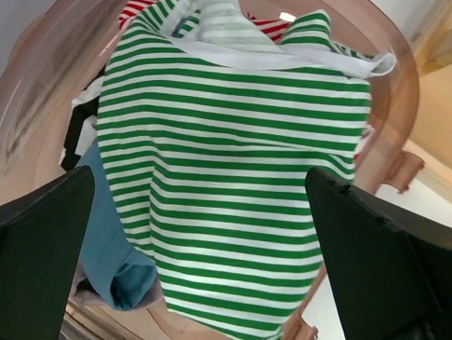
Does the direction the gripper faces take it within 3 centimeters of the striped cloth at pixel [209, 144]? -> no
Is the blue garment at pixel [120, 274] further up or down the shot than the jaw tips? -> down
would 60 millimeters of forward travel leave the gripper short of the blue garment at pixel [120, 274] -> no
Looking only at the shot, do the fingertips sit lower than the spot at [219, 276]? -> no
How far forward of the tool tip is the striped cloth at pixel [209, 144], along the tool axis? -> 7.5 centimeters
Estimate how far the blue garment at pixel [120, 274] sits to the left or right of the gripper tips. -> left 8.4 centimeters
